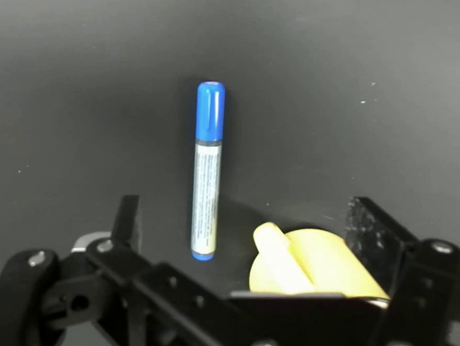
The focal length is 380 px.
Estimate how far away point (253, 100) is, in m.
0.258
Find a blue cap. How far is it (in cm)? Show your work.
Location: (210, 89)
Opposite edges: (208, 141), (211, 81)
Apparent size = √((211 − 208)² + (141 − 81)²) = 60 px
True size ≈ 3.8 cm
Distance from the camera = focal length × true size ÷ apparent size = 380 × 3.8 ÷ 60 = 24.1 cm
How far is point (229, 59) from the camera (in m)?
0.248
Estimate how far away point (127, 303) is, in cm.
9.7
